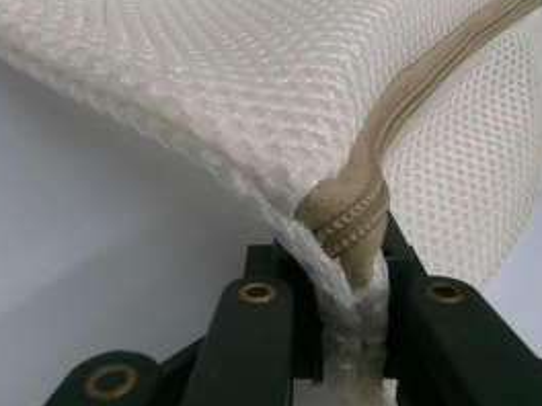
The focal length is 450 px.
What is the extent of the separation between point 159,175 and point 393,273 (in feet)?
0.177

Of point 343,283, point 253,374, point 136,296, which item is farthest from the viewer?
point 136,296

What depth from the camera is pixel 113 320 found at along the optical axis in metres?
0.091

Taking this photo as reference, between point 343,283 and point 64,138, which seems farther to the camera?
point 64,138

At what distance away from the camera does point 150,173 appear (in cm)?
10.1

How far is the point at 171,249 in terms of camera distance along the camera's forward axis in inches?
4.14

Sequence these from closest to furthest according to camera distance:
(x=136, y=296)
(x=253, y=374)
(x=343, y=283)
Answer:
(x=253, y=374)
(x=343, y=283)
(x=136, y=296)

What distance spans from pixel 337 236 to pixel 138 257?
0.048 m

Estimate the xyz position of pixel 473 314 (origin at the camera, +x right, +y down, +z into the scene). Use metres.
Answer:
(0.029, 0.016, 0.062)

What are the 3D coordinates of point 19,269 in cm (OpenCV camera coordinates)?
(-4.9, 1.3, 8.8)

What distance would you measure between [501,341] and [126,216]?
0.080m

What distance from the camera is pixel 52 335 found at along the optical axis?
8.5 centimetres

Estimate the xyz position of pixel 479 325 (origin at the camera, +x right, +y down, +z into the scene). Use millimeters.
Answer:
(28, 17, 60)

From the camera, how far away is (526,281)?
154mm

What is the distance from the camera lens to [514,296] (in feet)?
0.476

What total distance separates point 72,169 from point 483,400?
0.307 feet

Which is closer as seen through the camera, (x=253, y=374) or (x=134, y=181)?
(x=253, y=374)

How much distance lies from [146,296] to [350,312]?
0.045 metres

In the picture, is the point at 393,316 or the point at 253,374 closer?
the point at 253,374

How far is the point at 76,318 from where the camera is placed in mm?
88

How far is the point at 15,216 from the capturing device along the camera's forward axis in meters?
0.093

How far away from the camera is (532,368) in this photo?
0.051 m

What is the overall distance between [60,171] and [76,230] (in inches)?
0.61
